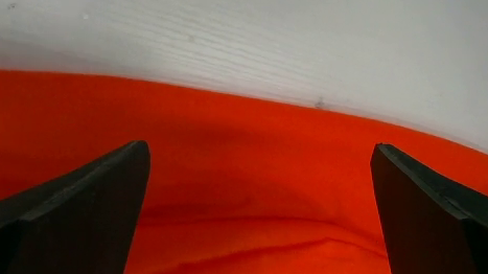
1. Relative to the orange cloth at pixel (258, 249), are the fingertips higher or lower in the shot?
Higher
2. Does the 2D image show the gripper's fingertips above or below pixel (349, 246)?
Above
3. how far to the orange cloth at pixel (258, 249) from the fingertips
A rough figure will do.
Roughly 6 inches
